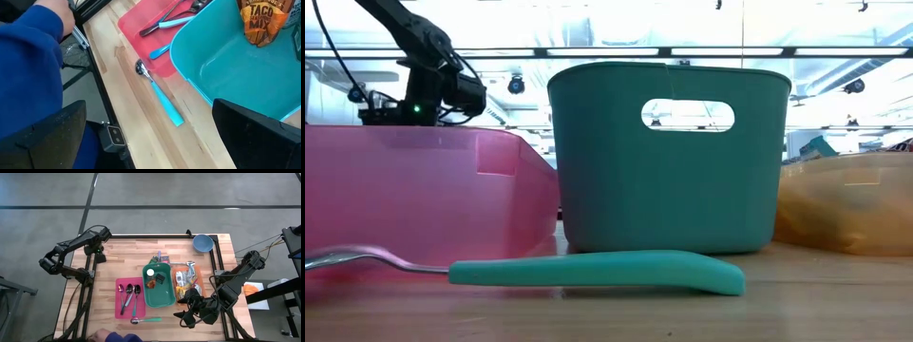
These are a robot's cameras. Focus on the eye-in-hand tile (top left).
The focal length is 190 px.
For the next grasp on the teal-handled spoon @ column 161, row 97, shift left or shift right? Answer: right
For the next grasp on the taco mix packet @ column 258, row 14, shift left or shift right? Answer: right
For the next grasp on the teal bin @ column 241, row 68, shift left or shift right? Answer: right
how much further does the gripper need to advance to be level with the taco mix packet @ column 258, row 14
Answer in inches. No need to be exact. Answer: 9 in
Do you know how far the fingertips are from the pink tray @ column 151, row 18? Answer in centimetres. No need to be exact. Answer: 44 cm
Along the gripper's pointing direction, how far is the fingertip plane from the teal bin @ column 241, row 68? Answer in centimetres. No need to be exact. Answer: 24 cm
